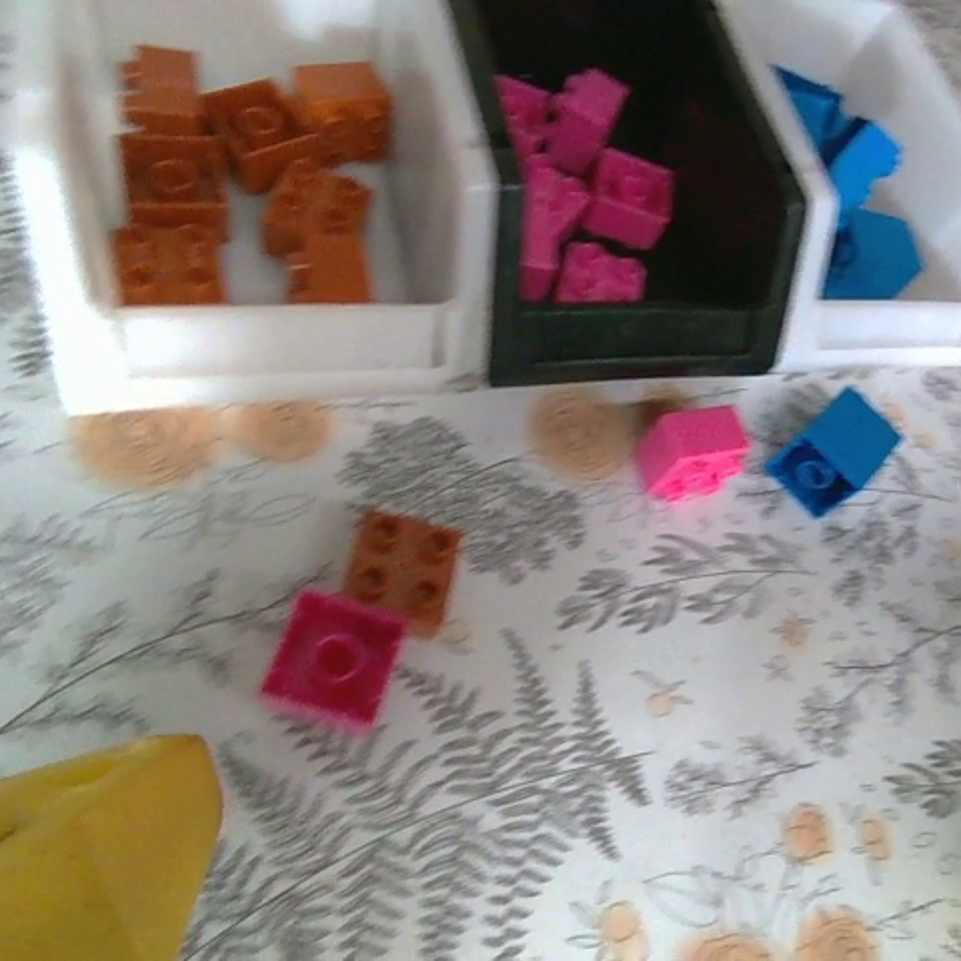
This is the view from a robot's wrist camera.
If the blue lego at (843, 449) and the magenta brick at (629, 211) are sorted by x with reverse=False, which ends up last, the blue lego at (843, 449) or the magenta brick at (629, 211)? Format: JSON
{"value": "the blue lego"}
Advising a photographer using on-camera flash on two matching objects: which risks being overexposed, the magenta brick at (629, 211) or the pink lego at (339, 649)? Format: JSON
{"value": "the pink lego"}
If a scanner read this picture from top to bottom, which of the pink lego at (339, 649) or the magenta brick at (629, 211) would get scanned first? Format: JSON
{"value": "the magenta brick"}
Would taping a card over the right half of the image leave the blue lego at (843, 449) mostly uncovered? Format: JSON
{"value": "no"}
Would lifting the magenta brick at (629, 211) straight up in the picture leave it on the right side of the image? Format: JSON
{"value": "yes"}
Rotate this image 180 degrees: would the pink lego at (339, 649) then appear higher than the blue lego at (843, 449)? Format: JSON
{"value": "yes"}
